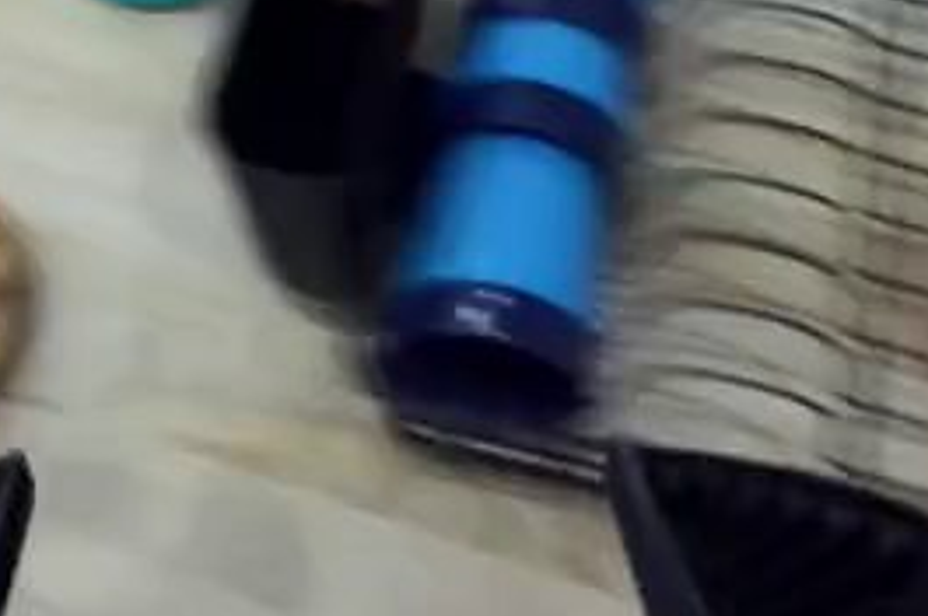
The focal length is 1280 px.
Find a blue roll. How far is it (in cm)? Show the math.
Pixel: (485, 344)
Edges: (451, 88), (630, 124)
Span in the image = √((630 - 451)² + (124 - 88)²) = 183 px
Physical span ≈ 6.5 cm
Distance = focal length · physical span / span in the image = 1280 · 6.5 / 183 = 45.5 cm
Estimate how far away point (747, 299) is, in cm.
52.3
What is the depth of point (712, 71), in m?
0.563
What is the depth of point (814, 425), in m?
0.500
